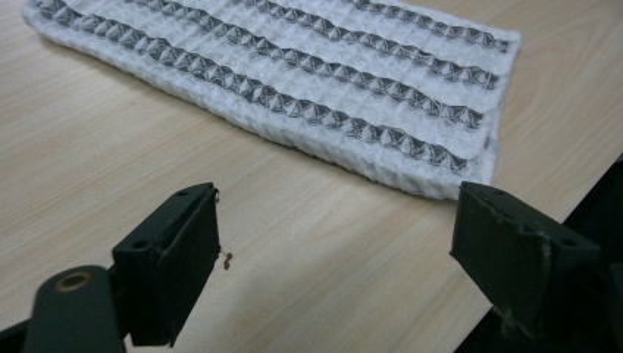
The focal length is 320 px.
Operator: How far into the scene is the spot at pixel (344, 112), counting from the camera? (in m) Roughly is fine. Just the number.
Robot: 0.16
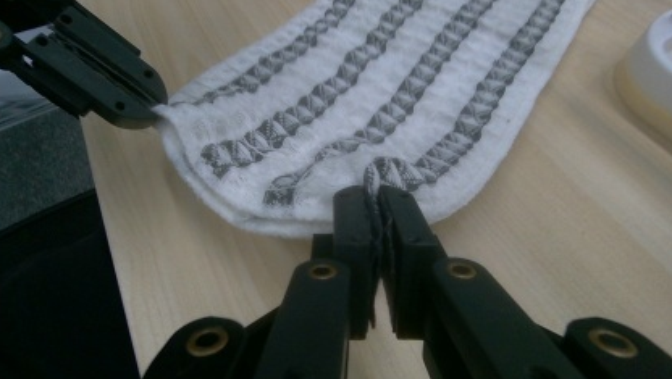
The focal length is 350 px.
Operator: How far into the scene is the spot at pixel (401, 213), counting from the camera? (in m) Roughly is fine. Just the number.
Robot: 0.09
